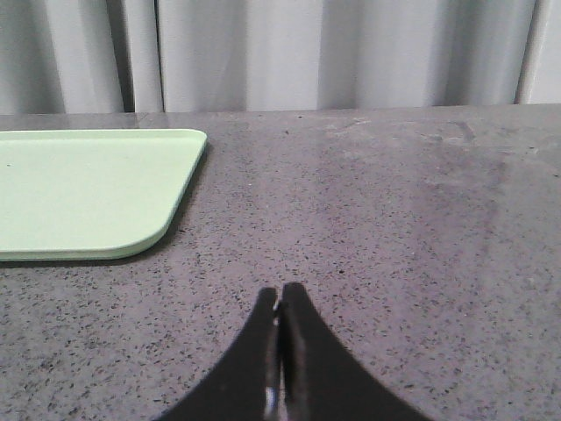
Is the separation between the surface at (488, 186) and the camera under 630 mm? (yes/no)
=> yes
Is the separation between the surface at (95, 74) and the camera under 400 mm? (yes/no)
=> no
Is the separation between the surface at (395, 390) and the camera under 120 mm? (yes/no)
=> no
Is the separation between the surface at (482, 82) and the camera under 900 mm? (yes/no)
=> yes
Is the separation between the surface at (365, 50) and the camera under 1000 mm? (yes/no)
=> yes
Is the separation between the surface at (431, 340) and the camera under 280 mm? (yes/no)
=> yes
